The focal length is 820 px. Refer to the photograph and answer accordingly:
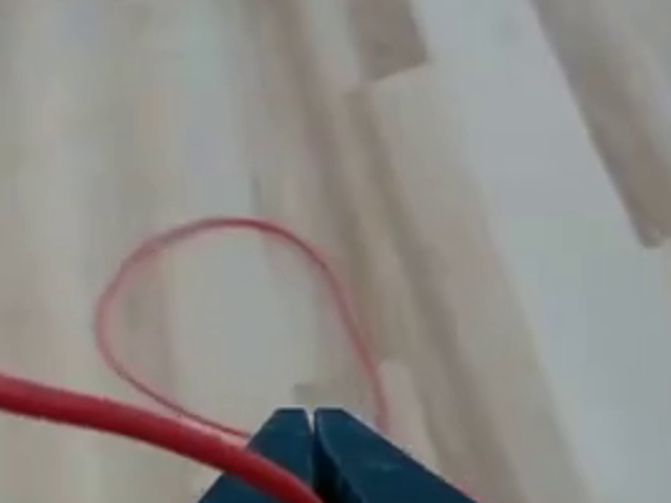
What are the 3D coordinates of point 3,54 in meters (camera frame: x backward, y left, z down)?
(-0.419, 0.175, -0.104)

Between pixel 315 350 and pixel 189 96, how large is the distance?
0.468 ft

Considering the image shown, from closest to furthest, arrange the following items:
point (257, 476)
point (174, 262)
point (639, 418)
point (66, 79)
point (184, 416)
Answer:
point (257, 476), point (639, 418), point (184, 416), point (174, 262), point (66, 79)

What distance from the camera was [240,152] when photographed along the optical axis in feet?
1.185

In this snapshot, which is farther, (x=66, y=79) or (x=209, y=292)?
(x=66, y=79)

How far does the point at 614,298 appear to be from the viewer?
30.1cm

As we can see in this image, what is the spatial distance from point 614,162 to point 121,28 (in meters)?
0.241

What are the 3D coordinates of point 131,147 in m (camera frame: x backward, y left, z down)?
(-0.375, 0.095, -0.048)

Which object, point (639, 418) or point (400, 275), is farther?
point (400, 275)

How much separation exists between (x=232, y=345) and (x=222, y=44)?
153mm

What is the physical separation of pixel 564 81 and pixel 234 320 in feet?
0.538

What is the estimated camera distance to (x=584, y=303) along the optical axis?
0.302 m

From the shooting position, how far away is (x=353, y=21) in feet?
1.250

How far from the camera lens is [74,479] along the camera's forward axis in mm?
307

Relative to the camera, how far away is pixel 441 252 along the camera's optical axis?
0.322 m

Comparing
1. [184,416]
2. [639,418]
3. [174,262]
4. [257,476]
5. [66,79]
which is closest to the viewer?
[257,476]

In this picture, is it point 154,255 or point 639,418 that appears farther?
point 154,255

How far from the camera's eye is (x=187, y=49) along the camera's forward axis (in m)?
0.394

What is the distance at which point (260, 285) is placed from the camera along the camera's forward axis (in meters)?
0.330

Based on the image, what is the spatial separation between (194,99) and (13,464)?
18.1 cm

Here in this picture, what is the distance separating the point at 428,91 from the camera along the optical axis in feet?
1.168

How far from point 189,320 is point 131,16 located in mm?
174

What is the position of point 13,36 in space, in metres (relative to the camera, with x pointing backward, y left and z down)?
(-0.422, 0.170, -0.114)
